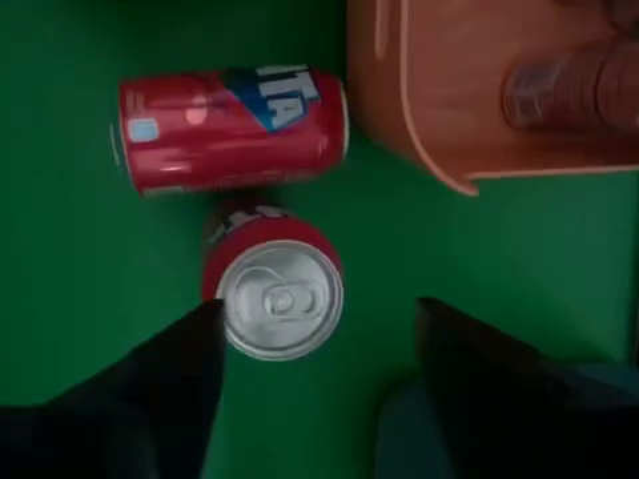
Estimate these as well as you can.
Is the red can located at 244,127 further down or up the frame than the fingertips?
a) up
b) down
a) up
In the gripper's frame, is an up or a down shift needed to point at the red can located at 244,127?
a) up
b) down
a) up
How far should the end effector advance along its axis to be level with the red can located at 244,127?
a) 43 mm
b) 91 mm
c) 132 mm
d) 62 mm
c) 132 mm
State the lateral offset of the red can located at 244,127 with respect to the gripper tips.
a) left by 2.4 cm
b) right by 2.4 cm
a) left by 2.4 cm
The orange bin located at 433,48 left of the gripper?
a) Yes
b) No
b) No
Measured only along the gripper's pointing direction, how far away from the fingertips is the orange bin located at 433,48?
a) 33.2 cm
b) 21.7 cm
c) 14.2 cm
b) 21.7 cm
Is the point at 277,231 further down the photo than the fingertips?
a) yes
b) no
b) no
